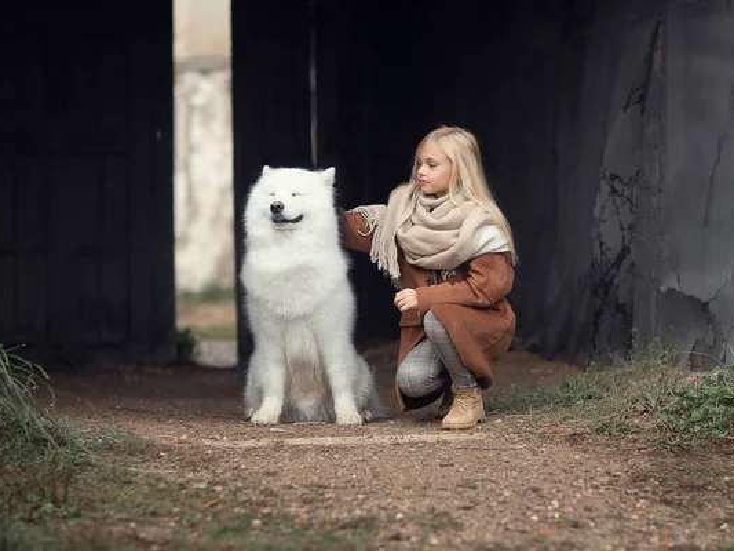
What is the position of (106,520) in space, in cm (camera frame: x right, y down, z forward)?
(-83, 78, 390)

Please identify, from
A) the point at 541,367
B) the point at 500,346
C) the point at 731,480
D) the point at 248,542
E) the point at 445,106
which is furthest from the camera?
the point at 445,106

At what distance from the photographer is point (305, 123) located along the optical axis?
31.5ft

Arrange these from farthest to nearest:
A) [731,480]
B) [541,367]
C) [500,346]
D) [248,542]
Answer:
[541,367]
[500,346]
[731,480]
[248,542]

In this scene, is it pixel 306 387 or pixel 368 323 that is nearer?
pixel 306 387

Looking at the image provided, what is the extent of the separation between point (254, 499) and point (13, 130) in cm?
618

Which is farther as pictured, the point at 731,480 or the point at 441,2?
the point at 441,2

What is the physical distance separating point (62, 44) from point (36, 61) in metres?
0.24

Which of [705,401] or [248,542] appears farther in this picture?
[705,401]

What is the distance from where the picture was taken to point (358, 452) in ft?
16.0

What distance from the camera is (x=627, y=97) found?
6.99m

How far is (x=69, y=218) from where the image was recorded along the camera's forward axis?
9.63m

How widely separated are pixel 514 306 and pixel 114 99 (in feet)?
11.6

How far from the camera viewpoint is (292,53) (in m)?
9.57

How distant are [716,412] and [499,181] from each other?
13.3 ft

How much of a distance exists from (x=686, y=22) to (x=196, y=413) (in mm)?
3320

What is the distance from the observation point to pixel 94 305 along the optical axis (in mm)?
9699

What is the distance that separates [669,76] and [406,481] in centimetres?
314

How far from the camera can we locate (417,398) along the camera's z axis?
5733mm

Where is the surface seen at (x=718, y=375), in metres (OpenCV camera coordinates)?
(1.60, 0.45, 5.54)

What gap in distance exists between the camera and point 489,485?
4326mm

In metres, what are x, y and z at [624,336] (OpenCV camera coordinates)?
(1.48, 0.35, 6.99)

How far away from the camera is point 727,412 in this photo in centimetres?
516
